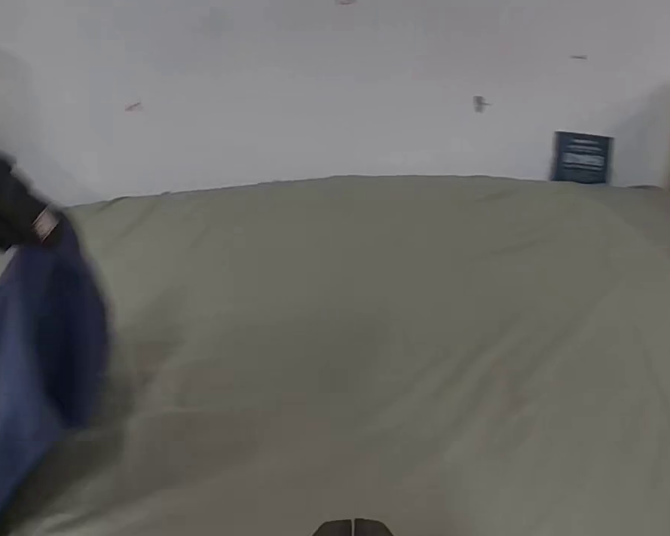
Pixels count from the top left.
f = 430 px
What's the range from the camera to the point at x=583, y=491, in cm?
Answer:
25.3 cm.
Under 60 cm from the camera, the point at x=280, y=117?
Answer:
Nope.
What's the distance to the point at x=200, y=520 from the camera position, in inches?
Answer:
10.4 in.
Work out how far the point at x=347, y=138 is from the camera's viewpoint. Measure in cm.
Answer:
115.9 cm.
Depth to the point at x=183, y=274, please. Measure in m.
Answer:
0.635 m.
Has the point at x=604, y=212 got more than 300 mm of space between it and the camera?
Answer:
Yep.
